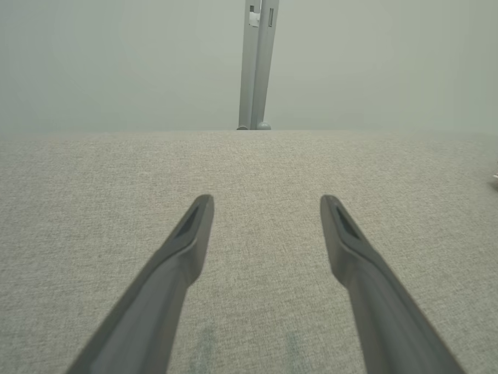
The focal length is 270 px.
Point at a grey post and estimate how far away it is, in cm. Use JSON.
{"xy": [256, 66], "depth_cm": 61.7}
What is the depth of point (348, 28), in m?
0.61
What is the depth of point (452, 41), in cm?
68.2
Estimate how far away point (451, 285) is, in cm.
18.2
